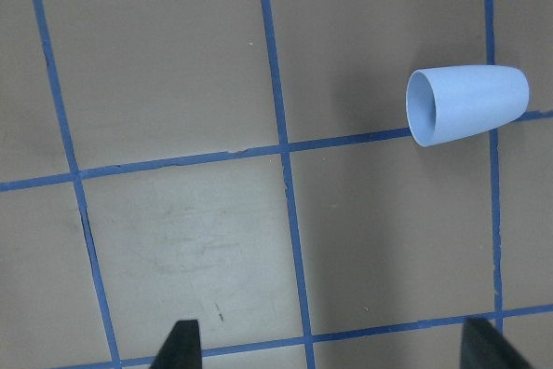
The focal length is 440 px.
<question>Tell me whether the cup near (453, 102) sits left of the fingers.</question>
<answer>No</answer>
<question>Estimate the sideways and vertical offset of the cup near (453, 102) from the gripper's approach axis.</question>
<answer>Right by 129 millimetres, up by 96 millimetres</answer>
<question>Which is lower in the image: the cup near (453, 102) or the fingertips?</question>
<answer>The fingertips</answer>
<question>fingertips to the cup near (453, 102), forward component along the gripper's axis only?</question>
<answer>284 millimetres</answer>
